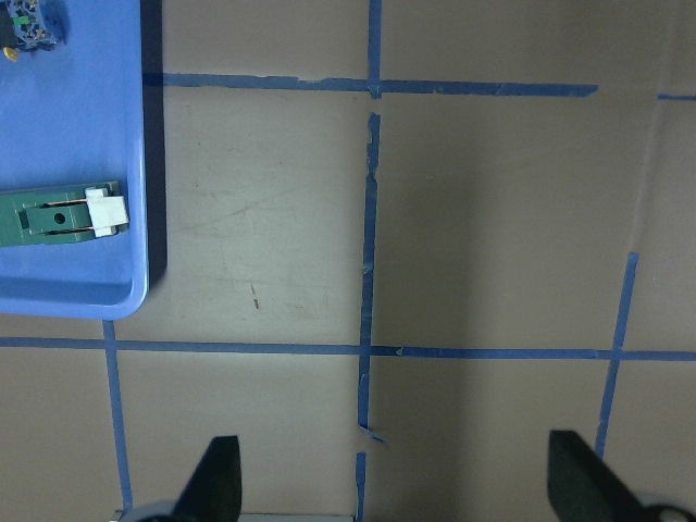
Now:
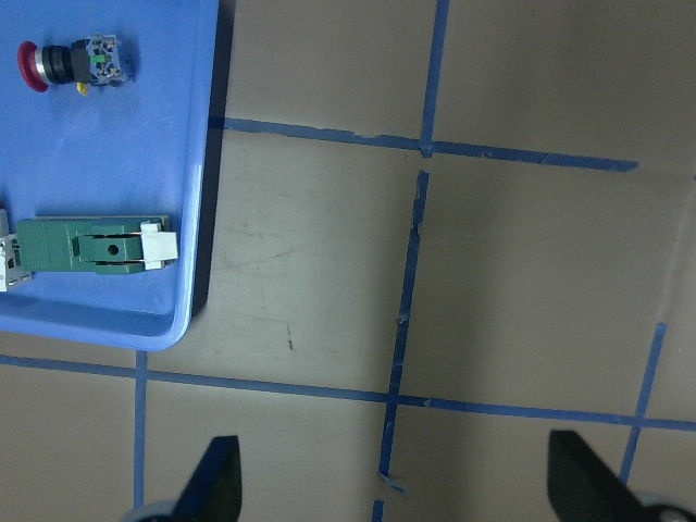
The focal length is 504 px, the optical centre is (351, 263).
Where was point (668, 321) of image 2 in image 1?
[640, 250]
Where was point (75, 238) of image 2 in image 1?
[23, 211]
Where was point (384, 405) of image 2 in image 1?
[357, 357]
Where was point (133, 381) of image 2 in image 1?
[103, 352]
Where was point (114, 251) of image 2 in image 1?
[61, 220]
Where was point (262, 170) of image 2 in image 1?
[208, 125]
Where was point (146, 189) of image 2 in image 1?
[91, 155]
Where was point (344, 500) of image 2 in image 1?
[326, 455]
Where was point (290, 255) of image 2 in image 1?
[246, 212]
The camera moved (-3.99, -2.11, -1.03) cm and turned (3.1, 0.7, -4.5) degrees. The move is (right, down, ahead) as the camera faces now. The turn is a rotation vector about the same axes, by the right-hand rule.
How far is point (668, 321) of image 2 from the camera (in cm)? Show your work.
Match in image 1: (640, 250)
Lens distortion: small
With the camera's turn undone = (640, 250) rotated by (-3.1, -0.7, 4.5) degrees = (631, 300)
Disparity in x = 631 - 668 = -37 px
Pixels from centre = 631 - 351 = 280 px
Depth = (focal length · move right - pixels from centre · move ahead) / disparity = (504 · (-3.99) - 280 · (-1.03)) / (-37) = (-2010.96 - (-288.4)) / (-37) = -1722.56 / (-37) = 46.6 cm
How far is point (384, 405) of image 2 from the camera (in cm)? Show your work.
Match in image 1: (357, 357)
Lens distortion: small
With the camera's turn undone = (357, 357) rotated by (-3.1, -0.7, 4.5) degrees = (342, 385)
Disparity in x = 342 - 384 = -42 px
Pixels from centre = 342 - 351 = -9 px
Depth = (focal length · move right - pixels from centre · move ahead) / disparity = (504 · (-3.99) - (-9) · (-1.03)) / (-42) = (-2010.96 - 9.27) / (-42) = -2020.23 / (-42) = 48.1 cm
